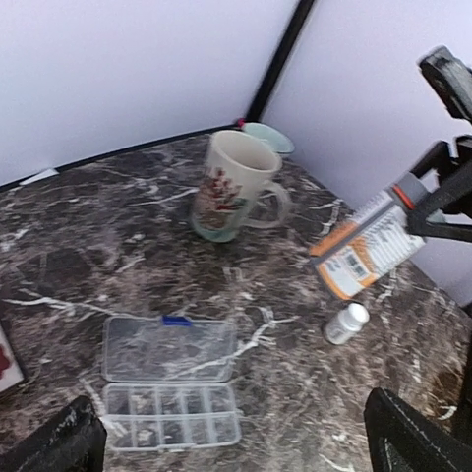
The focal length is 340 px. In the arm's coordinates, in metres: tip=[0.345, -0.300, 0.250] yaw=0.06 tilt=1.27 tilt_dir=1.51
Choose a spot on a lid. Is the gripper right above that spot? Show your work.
Lid: at (169, 349)
Spot straight below the gripper: below the image
Offset right in the image ≈ 0.014 m
Offset up in the image ≈ 0.143 m
Image right, in the arm's axes = (cos(yaw), sin(yaw)) = (cos(0.06), sin(0.06)) = (0.998, 0.060)
Image up, in the arm's axes = (-sin(yaw), cos(yaw)) = (-0.060, 0.998)
Move = offset right × image right + offset up × image up = 0.014 × (0.998, 0.060) + 0.143 × (-0.060, 0.998) = (0.005, 0.144) m
New position = tip + move = (0.345, -0.300) + (0.005, 0.144) = (0.350, -0.156) m
Distance to move = √(0.005² + 0.144²) = 0.144 m
Lined up (within 0.02 m)? 0.144 ≥ 0.02, so no
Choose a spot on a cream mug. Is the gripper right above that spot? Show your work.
Cream mug: at (217, 196)
Spot straight below the gripper: below the image
Offset right in the image ≈ 0.036 m
Offset up in the image ≈ 0.318 m
Image right, in the arm's axes = (cos(yaw), sin(yaw)) = (cos(0.06), sin(0.06)) = (0.998, 0.060)
Image up, in the arm's axes = (-sin(yaw), cos(yaw)) = (-0.060, 0.998)
Move = offset right × image right + offset up × image up = 0.036 × (0.998, 0.060) + 0.318 × (-0.060, 0.998) = (0.017, 0.320) m
New position = tip + move = (0.345, -0.300) + (0.017, 0.320) = (0.362, 0.020) m
Distance to move = √(0.017² + 0.320²) = 0.320 m
Lined up (within 0.02 m)? 0.320 ≥ 0.02, so no
